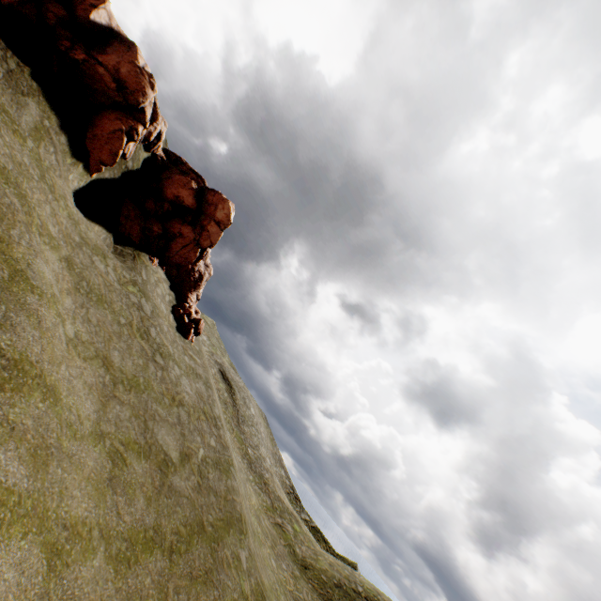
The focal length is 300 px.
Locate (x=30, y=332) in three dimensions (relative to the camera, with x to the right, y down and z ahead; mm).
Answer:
(-7574, 909, 8430)

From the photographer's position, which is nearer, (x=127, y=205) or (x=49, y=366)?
(x=49, y=366)

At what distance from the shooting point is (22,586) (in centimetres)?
587

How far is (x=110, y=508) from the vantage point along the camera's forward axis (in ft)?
32.3

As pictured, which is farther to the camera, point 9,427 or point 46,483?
point 46,483

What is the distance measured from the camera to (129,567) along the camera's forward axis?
952cm

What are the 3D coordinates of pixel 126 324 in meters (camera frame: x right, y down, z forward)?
(-9.12, 1.25, 15.73)

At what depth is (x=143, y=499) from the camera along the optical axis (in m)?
11.5

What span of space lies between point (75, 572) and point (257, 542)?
54.3 feet

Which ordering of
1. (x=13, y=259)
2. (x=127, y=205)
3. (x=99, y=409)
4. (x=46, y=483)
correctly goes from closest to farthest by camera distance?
1. (x=46, y=483)
2. (x=13, y=259)
3. (x=99, y=409)
4. (x=127, y=205)

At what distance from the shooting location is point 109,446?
11.1 m

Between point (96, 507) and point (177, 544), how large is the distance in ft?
15.5

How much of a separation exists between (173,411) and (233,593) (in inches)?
341

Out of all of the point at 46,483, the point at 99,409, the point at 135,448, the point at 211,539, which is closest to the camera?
the point at 46,483

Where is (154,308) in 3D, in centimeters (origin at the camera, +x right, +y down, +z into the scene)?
(-957, 52, 1969)

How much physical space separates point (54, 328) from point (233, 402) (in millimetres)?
35785

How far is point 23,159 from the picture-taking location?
11.5 meters

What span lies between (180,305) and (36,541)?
19.2m

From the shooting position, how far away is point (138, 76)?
16375mm

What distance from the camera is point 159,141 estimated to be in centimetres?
2158

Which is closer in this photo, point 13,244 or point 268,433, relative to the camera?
point 13,244

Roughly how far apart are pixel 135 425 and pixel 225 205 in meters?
18.9

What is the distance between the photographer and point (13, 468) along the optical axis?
654 cm
